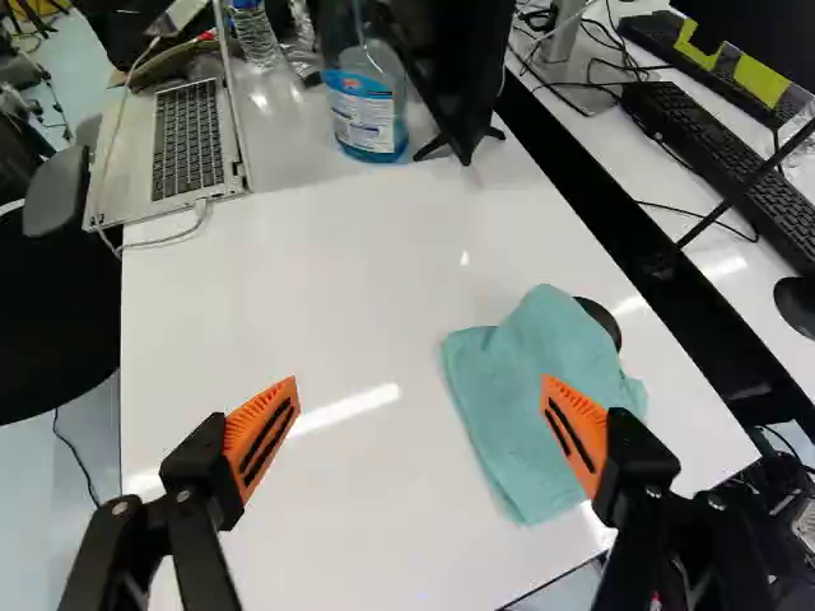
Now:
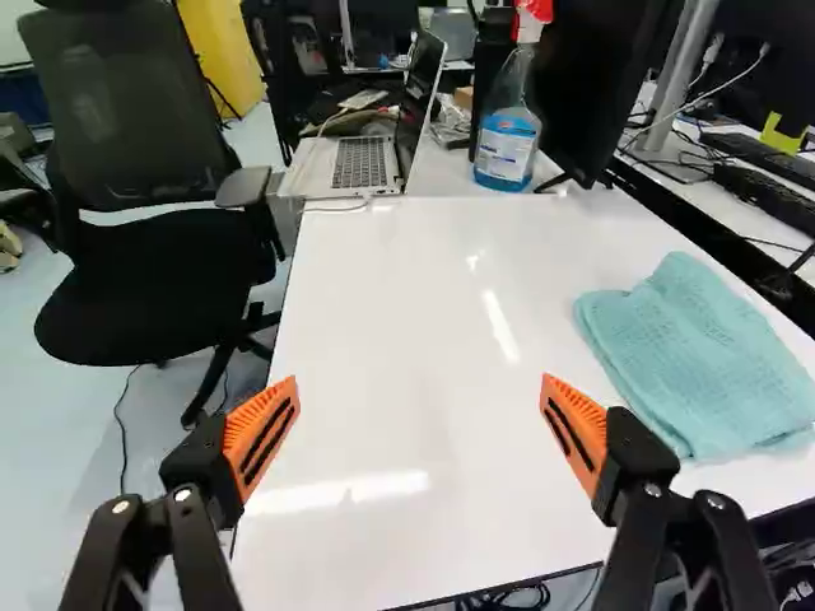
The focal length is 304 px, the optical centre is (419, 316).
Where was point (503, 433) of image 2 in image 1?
[358, 535]
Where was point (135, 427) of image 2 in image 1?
[83, 443]
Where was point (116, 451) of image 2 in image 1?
[74, 466]
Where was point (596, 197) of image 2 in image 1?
[485, 162]
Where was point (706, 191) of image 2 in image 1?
[610, 126]
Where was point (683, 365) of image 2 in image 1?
[528, 427]
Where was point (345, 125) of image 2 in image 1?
[159, 70]
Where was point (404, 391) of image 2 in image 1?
[260, 509]
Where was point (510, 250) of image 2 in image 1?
[378, 271]
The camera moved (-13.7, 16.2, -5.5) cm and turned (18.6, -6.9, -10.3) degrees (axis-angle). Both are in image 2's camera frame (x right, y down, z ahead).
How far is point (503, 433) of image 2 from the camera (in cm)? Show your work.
Same point in image 1: (358, 535)
Lens distortion: small
Corrected for the turn = (358, 535) rotated by (-18.6, 6.9, 10.3) degrees = (319, 708)
Parallax in y = 708 - 433 = 275 px
Pixels from centre = 708 - 316 = 392 px
Depth = (focal length * move down - pixels from centre * move ahead) / parallax = (304 * 16.2 - 392 * (-5.5)) / 275 = (4924.8 - (-2156)) / 275 = 7080.8 / 275 = 25.7 cm
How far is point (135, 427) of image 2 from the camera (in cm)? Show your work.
Same point in image 1: (83, 443)
Lens distortion: too large to triangulate
Depth: about 104.2 cm
